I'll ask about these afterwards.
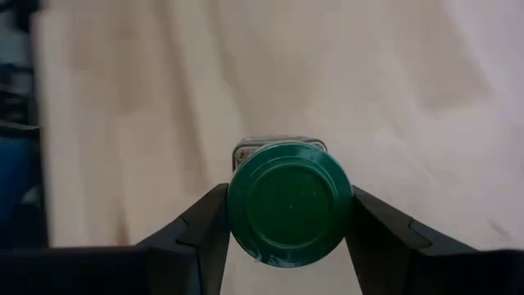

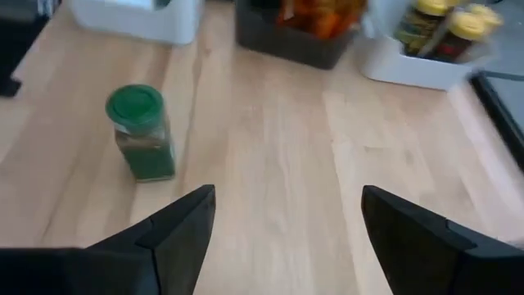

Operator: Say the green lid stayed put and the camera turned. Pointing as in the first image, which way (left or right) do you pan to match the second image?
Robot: right
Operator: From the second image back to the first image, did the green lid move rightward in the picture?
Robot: yes
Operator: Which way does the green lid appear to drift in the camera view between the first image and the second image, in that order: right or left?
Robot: left
